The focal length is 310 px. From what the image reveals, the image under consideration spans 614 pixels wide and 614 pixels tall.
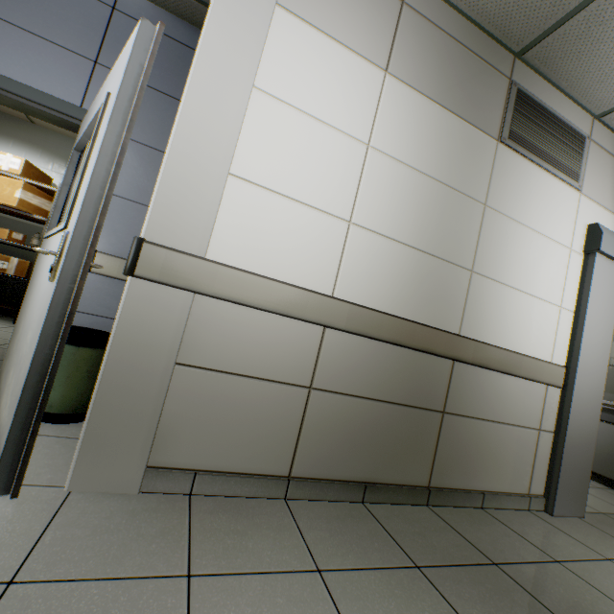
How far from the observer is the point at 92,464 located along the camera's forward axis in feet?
4.46

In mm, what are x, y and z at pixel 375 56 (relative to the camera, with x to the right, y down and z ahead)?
(424, -1551, 1898)

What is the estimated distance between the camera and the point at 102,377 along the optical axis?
137 cm

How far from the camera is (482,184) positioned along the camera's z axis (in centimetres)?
221

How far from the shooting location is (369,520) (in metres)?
1.68

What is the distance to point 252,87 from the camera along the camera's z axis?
1.61 metres

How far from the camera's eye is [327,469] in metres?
1.79

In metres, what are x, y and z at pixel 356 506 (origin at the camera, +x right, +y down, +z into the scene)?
(0.29, 1.16, 1.79)

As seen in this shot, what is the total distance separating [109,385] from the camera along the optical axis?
4.53 feet

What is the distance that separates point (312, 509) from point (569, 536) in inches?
73.3

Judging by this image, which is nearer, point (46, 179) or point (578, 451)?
point (578, 451)

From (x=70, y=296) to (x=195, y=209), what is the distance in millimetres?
654

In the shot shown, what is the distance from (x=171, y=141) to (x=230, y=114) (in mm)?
335

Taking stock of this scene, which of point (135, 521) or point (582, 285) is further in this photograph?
point (582, 285)

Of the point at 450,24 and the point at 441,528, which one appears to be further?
the point at 450,24

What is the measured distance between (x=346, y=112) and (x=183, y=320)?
152cm

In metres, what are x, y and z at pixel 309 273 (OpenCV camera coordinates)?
(0.01, -0.19, 1.75)

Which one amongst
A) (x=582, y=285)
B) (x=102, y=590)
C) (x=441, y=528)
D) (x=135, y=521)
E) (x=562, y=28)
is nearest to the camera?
(x=102, y=590)

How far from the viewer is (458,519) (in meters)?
1.94

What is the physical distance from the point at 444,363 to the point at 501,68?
7.25ft

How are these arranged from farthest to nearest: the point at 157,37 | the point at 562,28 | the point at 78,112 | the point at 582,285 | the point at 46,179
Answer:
the point at 46,179 > the point at 582,285 > the point at 78,112 > the point at 562,28 > the point at 157,37

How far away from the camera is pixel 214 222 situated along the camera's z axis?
5.05ft

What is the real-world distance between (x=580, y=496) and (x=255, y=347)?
292 centimetres
